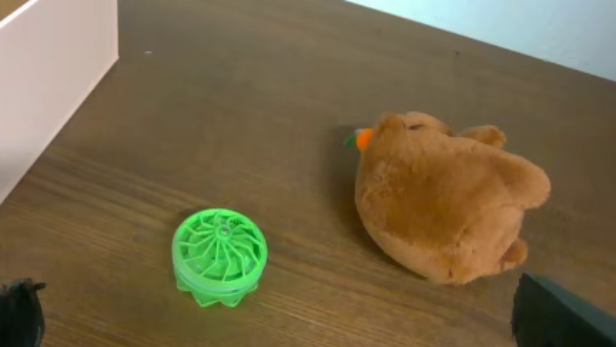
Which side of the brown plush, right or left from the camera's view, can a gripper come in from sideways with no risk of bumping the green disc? right
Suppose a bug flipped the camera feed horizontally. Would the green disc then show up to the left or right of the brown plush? right
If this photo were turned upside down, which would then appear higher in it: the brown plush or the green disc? the green disc
